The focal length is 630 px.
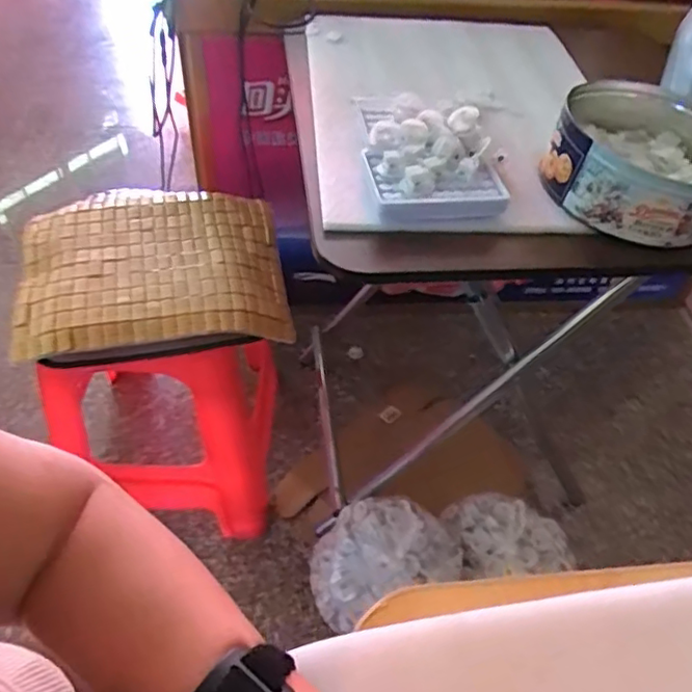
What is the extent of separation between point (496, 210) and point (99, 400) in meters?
1.01

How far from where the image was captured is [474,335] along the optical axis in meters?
1.43

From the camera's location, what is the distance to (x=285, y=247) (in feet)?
4.34

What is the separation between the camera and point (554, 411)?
4.049 ft

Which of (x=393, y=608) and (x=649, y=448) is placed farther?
(x=649, y=448)

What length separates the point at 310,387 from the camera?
1.35 metres

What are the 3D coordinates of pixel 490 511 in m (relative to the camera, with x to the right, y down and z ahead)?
(0.232, 0.266, 1.011)

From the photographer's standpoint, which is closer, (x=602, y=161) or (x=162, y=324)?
(x=602, y=161)

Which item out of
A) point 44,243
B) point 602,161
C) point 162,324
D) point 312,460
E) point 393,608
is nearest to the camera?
point 393,608

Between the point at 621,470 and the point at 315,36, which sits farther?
the point at 621,470

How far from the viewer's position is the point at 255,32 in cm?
93.3

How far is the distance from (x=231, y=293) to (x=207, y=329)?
64mm

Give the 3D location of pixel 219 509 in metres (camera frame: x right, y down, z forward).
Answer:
(-0.213, 0.276, 1.065)

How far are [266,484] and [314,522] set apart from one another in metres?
0.12

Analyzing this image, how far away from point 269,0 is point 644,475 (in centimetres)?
115.9

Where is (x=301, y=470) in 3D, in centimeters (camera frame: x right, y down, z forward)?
(-8.5, 24.0, 122.1)

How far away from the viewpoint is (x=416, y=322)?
1.45 metres

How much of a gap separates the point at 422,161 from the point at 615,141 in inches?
9.47

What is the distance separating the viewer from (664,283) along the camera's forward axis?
1.50 m

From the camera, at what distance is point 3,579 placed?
0.30m

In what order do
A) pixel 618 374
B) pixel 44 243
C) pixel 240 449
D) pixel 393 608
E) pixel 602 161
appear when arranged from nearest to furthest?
1. pixel 393 608
2. pixel 602 161
3. pixel 44 243
4. pixel 240 449
5. pixel 618 374

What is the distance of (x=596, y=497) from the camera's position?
1.27 m

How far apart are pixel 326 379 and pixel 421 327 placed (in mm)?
260
